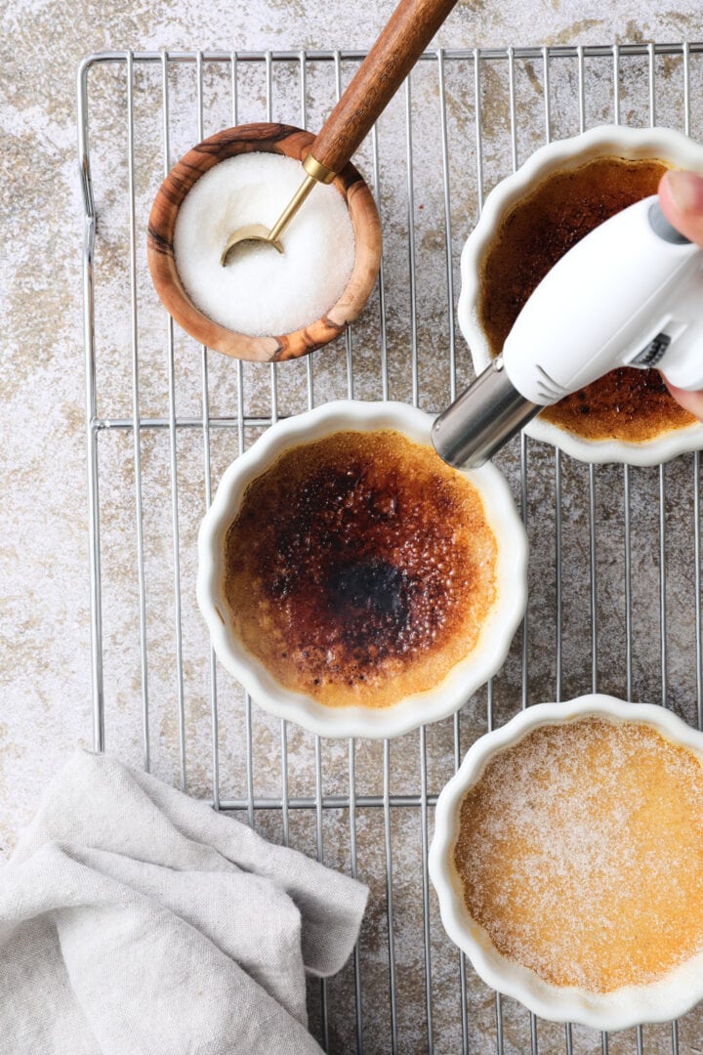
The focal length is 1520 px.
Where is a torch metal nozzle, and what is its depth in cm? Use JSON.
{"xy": [481, 419], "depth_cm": 38.8}
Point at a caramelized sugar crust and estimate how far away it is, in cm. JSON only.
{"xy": [531, 263], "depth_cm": 45.9}
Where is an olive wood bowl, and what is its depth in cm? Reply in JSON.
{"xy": [170, 272], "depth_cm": 44.5}
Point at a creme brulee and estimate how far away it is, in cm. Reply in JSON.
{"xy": [359, 569], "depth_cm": 46.9}
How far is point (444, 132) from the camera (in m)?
0.473
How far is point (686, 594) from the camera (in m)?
0.489
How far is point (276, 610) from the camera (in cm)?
46.4
